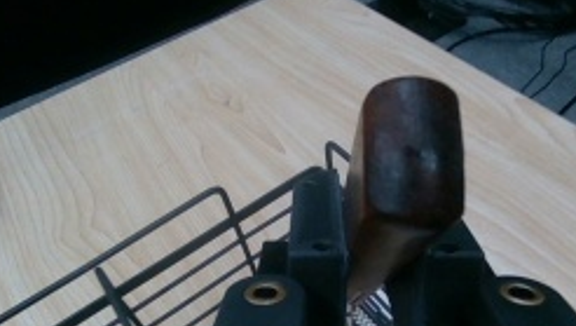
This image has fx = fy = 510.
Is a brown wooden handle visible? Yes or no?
yes

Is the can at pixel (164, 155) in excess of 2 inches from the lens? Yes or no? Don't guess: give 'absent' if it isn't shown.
absent

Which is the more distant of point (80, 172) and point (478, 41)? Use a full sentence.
Of the two, point (80, 172) and point (478, 41), the farther is point (478, 41).

